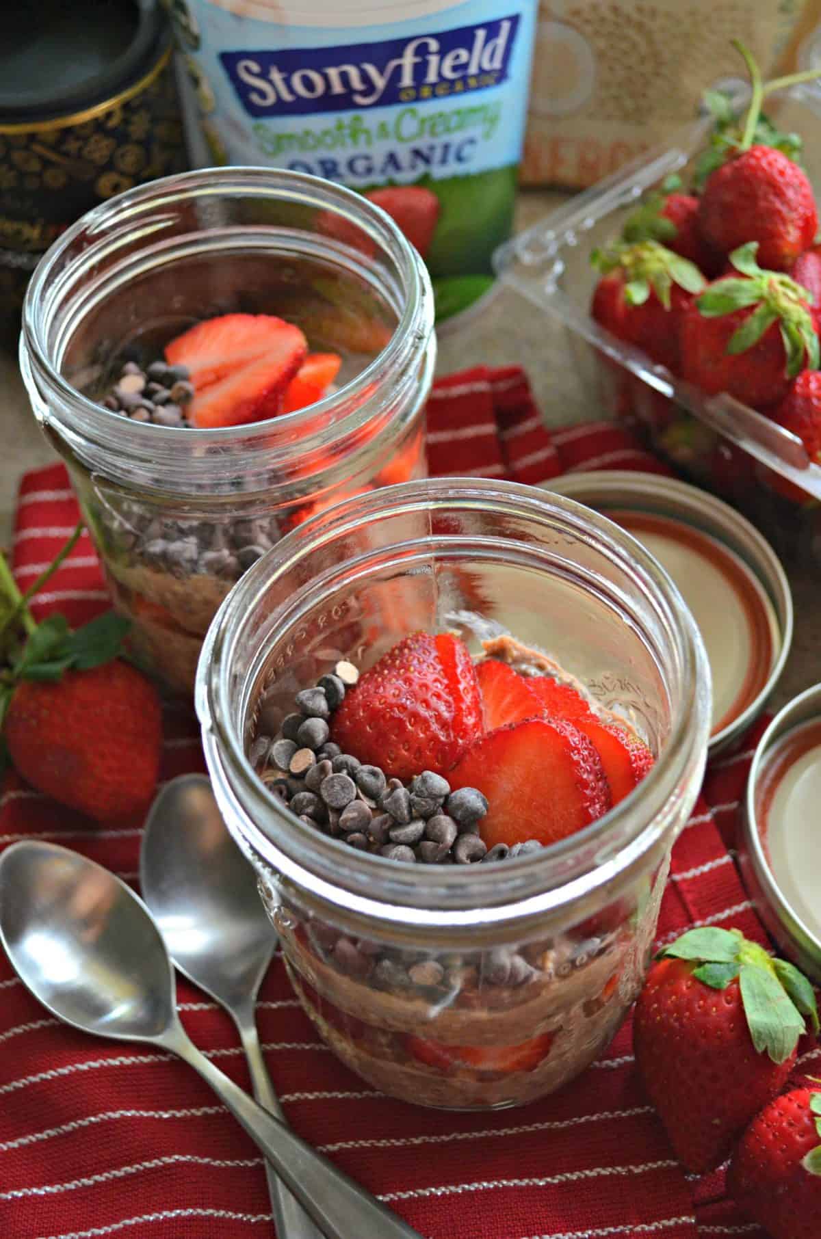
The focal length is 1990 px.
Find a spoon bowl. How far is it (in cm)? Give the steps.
Location: (205, 894)
Endpoints: (167, 784), (239, 1005)
Size in pixels = sqrt((239 - 167)^2 + (1005 - 784)^2) = 232 px
Physical size: about 4.1 cm
Distance from the camera = focal length * physical size / size in pixels = 1990 * 4.1 / 232 = 35.2 cm
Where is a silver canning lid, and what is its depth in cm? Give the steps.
Location: (713, 527)
Endpoints: (627, 470), (783, 668)
Size in pixels = sqrt((783 - 627)^2 + (668 - 470)^2) = 252 px
Physical size: about 5.1 cm
Distance from the camera = focal length * physical size / size in pixels = 1990 * 5.1 / 252 = 40.3 cm
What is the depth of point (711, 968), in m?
0.32
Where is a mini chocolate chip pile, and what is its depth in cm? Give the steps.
Location: (369, 790)
Endpoints: (259, 735), (525, 854)
Size in pixels = sqrt((525 - 259)^2 + (854 - 735)^2) = 291 px
Physical size: about 4.5 cm
Distance from the camera = focal length * physical size / size in pixels = 1990 * 4.5 / 291 = 30.8 cm
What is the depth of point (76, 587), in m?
0.41
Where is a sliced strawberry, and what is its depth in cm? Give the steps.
Location: (535, 781)
Endpoints: (448, 776), (609, 788)
Size in pixels = sqrt((609 - 448)^2 + (788 - 776)^2) = 161 px
Physical size: about 2.5 cm
Distance from the camera = focal length * physical size / size in pixels = 1990 * 2.5 / 161 = 30.9 cm
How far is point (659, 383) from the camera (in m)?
0.40
